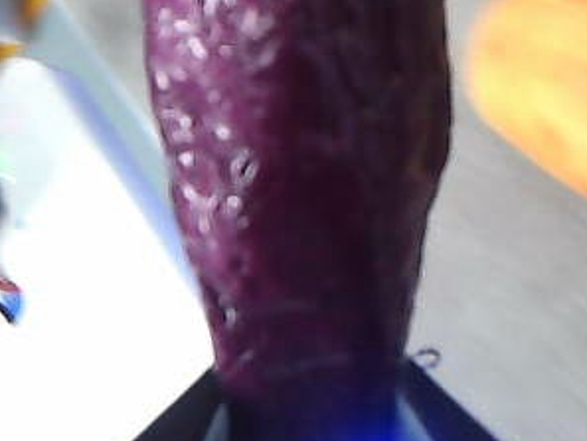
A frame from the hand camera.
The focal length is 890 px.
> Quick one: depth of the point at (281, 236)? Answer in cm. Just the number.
10.0
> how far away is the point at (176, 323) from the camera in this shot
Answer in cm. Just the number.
36.7
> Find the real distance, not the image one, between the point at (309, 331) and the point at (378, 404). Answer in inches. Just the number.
0.7
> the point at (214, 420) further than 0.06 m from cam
yes
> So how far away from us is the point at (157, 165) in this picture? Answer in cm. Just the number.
38.8
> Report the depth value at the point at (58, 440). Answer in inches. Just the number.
15.7
